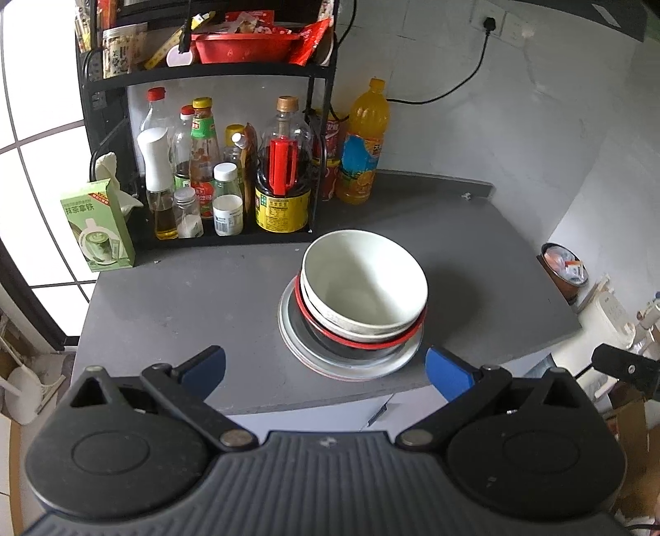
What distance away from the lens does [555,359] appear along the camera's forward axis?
2.399ft

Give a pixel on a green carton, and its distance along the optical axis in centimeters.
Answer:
[99, 227], 38.0 centimeters

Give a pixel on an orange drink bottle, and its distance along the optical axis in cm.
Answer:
[363,144], 56.4 cm

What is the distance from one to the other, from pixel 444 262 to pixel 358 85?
40.8 centimetres

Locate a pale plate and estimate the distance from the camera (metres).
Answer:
(297, 346), 0.368 metres

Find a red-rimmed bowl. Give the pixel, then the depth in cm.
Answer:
[363,344], 31.6 cm

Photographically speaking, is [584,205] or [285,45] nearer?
[285,45]

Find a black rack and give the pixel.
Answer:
[206, 78]

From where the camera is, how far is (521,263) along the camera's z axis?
63.2 centimetres

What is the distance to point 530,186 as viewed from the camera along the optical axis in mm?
850

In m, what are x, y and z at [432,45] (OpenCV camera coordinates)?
(0.224, -0.491, 0.485)

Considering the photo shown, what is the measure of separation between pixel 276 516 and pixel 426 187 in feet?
2.699

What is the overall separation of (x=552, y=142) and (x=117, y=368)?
1224 millimetres

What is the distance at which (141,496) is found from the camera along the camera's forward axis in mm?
36

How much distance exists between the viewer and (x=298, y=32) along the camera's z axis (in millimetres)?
365

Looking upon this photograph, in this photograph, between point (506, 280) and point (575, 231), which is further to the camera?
point (575, 231)

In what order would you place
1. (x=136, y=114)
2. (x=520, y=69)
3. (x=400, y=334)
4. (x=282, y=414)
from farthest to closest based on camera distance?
(x=520, y=69)
(x=136, y=114)
(x=282, y=414)
(x=400, y=334)

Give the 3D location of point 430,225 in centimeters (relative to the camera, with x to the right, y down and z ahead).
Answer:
(23.6, -11.5, 66.6)

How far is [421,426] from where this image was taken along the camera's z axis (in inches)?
2.51

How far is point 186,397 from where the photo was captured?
7.3cm

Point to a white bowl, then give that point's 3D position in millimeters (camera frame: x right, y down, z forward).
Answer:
(363, 280), at (50, 7, 417)

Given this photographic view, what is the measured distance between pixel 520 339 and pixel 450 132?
51.6 centimetres

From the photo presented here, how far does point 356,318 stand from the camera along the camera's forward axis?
0.402 metres
